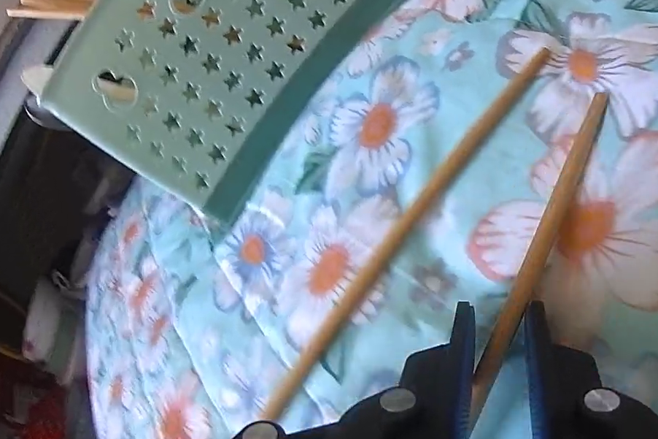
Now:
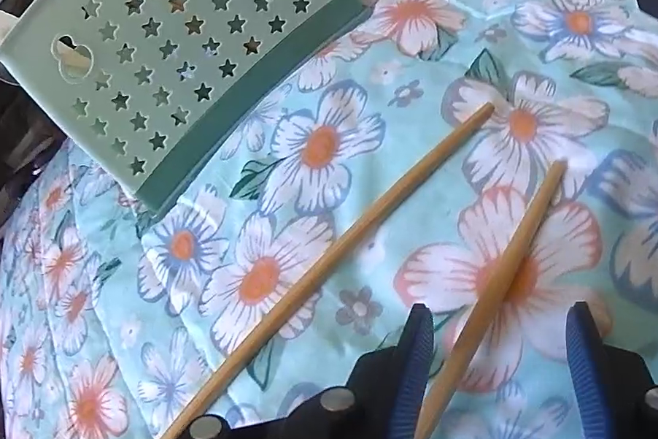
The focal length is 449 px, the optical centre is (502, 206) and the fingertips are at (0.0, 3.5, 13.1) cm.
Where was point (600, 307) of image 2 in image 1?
out of view
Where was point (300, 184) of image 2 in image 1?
[360, 166]
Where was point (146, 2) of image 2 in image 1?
[179, 23]
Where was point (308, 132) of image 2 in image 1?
[364, 114]
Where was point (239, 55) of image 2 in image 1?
[285, 56]
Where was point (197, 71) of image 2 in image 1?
[245, 79]
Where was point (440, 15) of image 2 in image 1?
out of view
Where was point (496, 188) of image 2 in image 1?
[566, 134]
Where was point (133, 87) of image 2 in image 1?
[182, 106]
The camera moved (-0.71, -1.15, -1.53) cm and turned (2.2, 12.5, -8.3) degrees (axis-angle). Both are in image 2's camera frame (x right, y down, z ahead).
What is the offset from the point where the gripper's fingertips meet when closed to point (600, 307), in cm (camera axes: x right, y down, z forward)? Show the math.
Match in image 1: out of view, so can't triangulate
Estimated depth ≈ 13.3 cm
Right of the camera = (x - centre x) * depth / focal length = (600 - 502) * 13.3 / 449 = 2.9 cm
Down from the camera = (y - centre y) * depth / focal length = (307 - 206) * 13.3 / 449 = 3.0 cm
Offset = (right, down, depth) - fingertips = (2.9, 3.0, 13.3) - (0.0, 3.5, 13.1) = (2.9, -0.5, 0.2) cm
Is that point where the fingertips would close? maybe
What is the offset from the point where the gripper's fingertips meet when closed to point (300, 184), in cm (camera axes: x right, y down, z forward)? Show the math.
Match in image 1: (360, 166)
Lens distortion: too large to triangulate
Estimated depth ≈ 18.1 cm
Right of the camera ≈ -8.8 cm
Down from the camera ≈ -0.9 cm
Offset = (right, down, depth) - fingertips = (-8.8, -0.9, 18.1) - (0.0, 3.5, 13.1) = (-8.8, -4.4, 5.0) cm
Is that point where the fingertips would close? no
